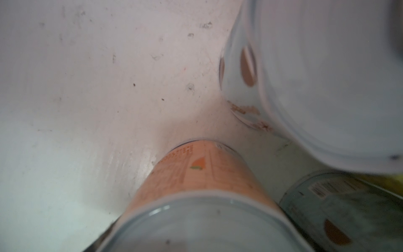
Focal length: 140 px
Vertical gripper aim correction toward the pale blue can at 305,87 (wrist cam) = up
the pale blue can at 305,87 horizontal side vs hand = right
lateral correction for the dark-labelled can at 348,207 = right
